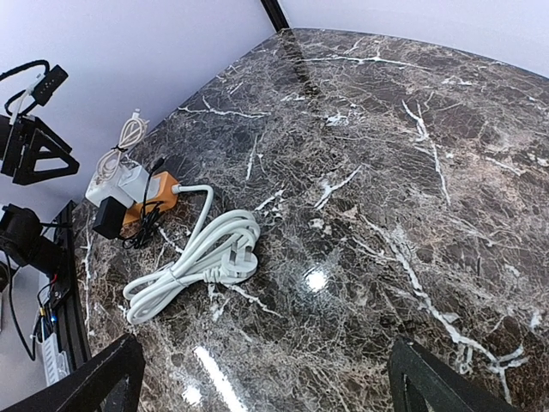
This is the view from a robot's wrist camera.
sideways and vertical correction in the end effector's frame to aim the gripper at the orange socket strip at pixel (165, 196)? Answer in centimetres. Shift 14.5 centimetres to the left and 7.2 centimetres down.
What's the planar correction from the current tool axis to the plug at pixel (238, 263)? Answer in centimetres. To line the gripper up with the plug at pixel (238, 263) in its own frame, it should move 2.7 centimetres to the left and 7.8 centimetres down.
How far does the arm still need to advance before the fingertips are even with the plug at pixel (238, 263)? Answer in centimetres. The plug at pixel (238, 263) is 16.0 centimetres ahead.
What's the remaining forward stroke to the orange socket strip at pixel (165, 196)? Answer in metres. The orange socket strip at pixel (165, 196): 0.304 metres.
